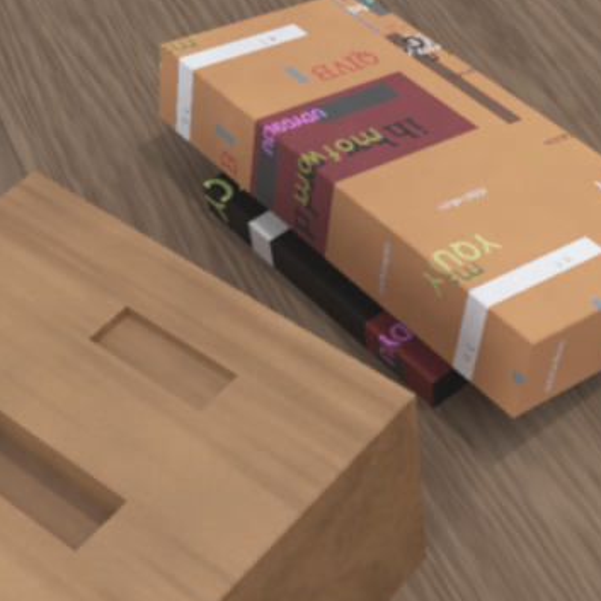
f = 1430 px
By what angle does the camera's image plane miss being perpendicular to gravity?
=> 42°
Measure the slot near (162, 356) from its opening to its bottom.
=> 0.3 centimeters
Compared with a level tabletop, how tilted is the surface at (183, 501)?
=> 0°
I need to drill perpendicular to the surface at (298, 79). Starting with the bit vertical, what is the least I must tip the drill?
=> 14°
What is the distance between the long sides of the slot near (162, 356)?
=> 1.2 centimeters
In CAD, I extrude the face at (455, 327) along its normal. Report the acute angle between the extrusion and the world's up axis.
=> 76°
